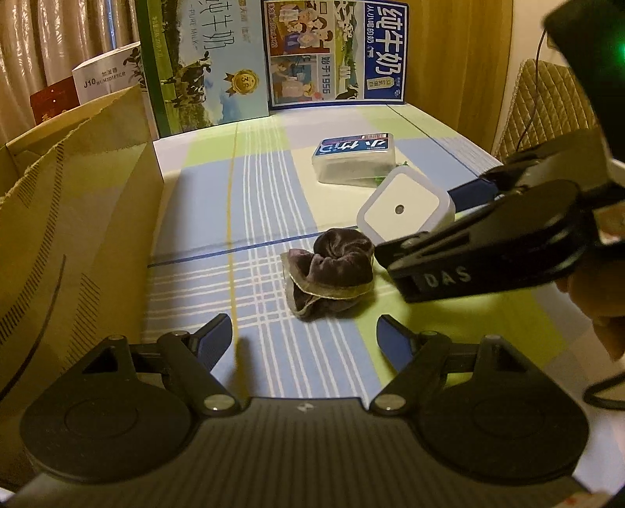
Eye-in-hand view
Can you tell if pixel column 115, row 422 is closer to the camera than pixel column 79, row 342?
yes
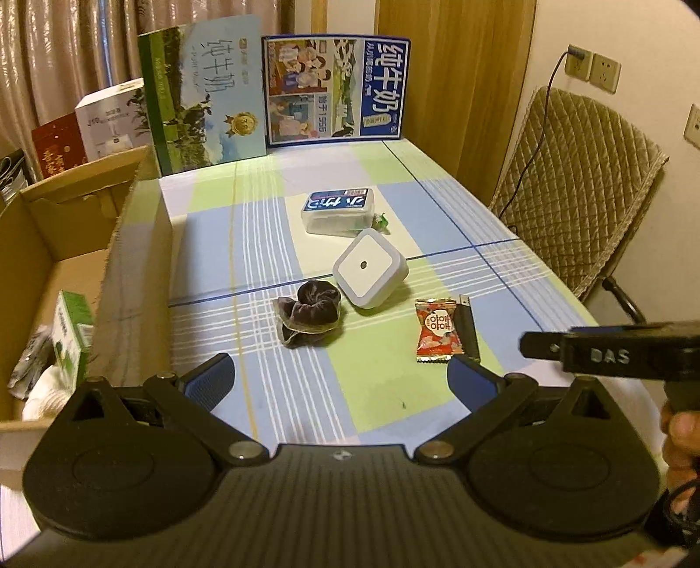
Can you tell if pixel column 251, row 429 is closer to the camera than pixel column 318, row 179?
yes
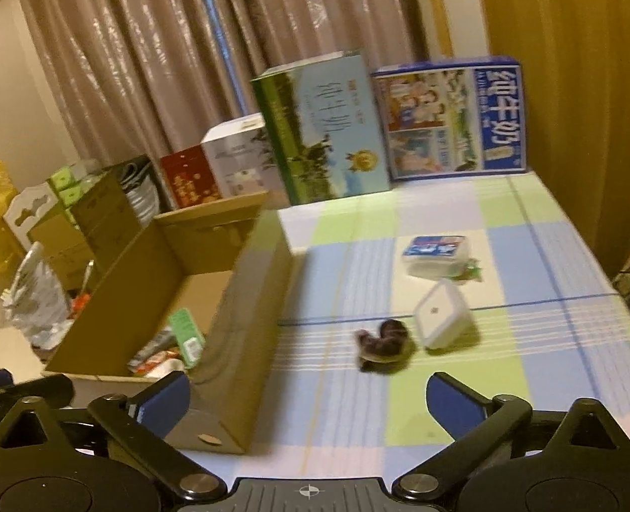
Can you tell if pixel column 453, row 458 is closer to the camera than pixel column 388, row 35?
yes
